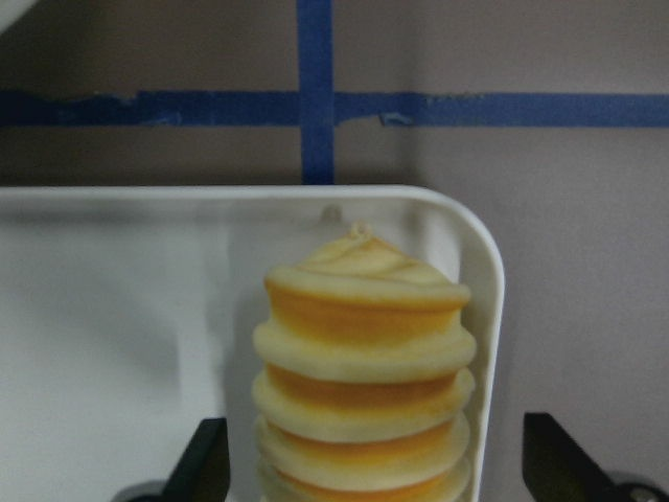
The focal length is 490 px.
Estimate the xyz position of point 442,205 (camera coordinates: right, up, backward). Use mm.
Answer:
(31, 13, -142)

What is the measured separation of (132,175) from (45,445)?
0.105 metres

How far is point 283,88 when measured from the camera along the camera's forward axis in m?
0.141

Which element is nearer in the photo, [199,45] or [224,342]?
[199,45]

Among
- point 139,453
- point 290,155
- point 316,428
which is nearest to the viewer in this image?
point 316,428

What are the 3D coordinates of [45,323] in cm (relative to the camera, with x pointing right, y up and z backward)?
(-9.5, -2.4, -15.9)

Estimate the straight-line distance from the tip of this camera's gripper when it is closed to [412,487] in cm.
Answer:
3.2

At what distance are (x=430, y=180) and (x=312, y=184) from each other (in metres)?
0.037

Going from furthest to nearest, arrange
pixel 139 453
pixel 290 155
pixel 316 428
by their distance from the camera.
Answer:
pixel 139 453 > pixel 290 155 > pixel 316 428

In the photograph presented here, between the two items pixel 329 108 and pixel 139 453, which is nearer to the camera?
pixel 329 108

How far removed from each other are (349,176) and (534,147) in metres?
0.057

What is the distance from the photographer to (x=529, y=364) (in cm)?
17.3

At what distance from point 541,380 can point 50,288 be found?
0.558ft

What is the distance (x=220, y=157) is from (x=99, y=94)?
1.47 inches

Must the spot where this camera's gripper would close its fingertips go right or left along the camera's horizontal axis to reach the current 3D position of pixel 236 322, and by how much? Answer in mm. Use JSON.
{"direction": "left", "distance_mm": 45}

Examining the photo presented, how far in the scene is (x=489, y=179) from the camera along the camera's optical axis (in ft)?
0.498

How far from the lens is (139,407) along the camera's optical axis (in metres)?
0.170

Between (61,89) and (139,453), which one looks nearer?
(61,89)

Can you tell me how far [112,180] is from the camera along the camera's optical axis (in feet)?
0.482

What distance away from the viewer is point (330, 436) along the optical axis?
0.122m

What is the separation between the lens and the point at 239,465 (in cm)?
17.9

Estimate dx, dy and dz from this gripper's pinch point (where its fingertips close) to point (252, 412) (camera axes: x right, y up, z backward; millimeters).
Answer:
(-42, 0, -12)

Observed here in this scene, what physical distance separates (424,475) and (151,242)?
0.344 feet

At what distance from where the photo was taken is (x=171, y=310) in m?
0.159

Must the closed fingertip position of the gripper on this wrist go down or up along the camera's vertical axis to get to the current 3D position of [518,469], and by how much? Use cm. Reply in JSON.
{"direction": "down", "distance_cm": 2.6}

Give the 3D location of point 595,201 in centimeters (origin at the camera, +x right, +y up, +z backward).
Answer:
(8.3, 1.6, -15.5)

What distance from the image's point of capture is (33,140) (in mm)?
142
